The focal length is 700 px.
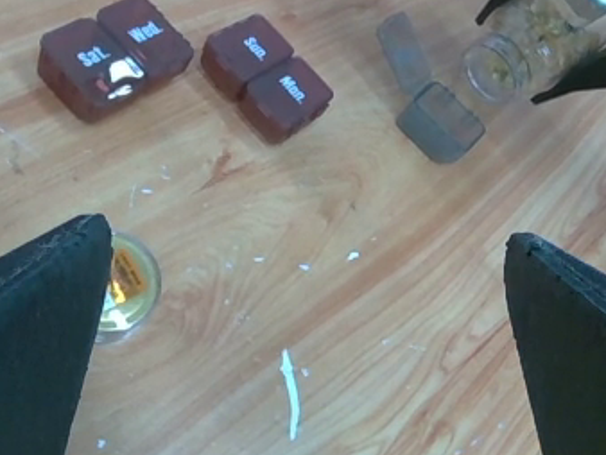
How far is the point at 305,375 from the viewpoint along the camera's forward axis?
286 millimetres

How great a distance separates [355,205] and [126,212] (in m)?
0.11

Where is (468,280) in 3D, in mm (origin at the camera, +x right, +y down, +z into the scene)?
(81, 25, 344)

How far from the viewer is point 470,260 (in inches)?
13.81

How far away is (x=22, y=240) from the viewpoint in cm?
26.1

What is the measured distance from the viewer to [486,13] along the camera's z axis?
14.76 inches

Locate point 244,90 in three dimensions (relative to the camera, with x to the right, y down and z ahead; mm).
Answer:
(-26, -62, 314)

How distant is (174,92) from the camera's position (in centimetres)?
31.8

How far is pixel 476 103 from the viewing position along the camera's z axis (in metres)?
0.41

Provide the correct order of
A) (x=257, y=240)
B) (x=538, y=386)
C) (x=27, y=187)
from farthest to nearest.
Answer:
(x=257, y=240) → (x=27, y=187) → (x=538, y=386)

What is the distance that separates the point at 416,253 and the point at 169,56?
0.482 ft

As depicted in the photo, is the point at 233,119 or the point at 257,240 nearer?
the point at 257,240

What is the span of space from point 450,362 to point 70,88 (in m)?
0.20

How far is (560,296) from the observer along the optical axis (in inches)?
4.61

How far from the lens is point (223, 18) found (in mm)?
352

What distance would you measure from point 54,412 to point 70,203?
0.16 metres

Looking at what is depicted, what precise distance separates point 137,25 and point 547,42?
0.654ft

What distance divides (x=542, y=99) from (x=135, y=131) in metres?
0.22

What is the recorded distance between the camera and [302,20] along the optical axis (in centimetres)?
37.6

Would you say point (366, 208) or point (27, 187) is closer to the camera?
point (27, 187)

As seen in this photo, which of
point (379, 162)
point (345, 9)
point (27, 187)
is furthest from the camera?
point (345, 9)

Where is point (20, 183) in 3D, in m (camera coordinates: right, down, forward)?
(-0.109, -0.017, 0.269)

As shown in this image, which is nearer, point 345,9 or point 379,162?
point 379,162
